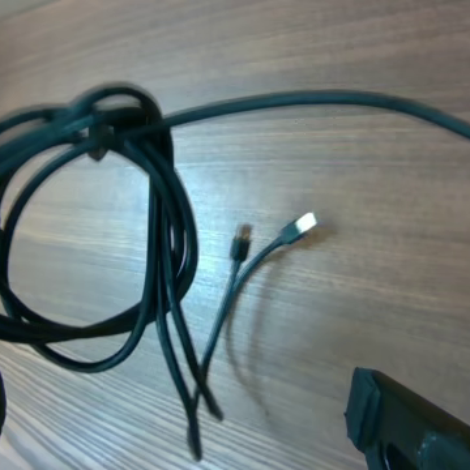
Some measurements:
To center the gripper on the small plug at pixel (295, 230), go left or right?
The small plug at pixel (295, 230)? right.
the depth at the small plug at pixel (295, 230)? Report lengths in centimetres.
Roughly 36.9 centimetres from the viewpoint.
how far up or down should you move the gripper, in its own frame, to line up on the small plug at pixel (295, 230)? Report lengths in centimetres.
Go 7.9 centimetres down.
